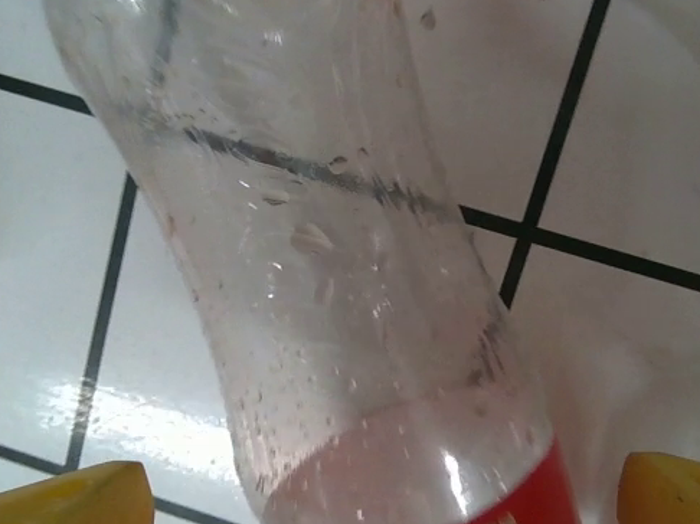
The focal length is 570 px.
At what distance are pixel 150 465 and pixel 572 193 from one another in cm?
13.3

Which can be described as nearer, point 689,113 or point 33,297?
point 689,113

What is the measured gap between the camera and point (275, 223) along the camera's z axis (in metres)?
0.140

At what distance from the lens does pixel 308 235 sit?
5.47 inches

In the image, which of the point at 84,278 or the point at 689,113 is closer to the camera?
the point at 689,113

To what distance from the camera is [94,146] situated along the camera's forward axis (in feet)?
0.492

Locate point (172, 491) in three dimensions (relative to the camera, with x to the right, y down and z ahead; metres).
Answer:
(-0.049, 0.064, 0.158)

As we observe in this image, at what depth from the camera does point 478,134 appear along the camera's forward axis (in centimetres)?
13.7

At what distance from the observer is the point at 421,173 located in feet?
0.457

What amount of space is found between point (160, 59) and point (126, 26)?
0.012 m

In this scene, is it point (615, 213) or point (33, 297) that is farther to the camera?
point (33, 297)

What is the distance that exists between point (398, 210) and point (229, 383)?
0.209 feet

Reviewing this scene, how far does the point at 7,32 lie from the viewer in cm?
15.0

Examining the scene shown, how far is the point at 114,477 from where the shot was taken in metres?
0.083

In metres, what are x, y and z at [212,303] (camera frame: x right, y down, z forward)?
(-0.036, 0.011, 0.149)

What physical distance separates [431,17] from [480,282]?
6.4 centimetres

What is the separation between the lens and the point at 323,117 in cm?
14.0

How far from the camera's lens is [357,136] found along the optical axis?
0.457ft

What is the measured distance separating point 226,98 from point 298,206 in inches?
1.26

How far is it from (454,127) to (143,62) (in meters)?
0.080

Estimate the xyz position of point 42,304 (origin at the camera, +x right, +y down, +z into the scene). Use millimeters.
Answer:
(-84, 12, 157)
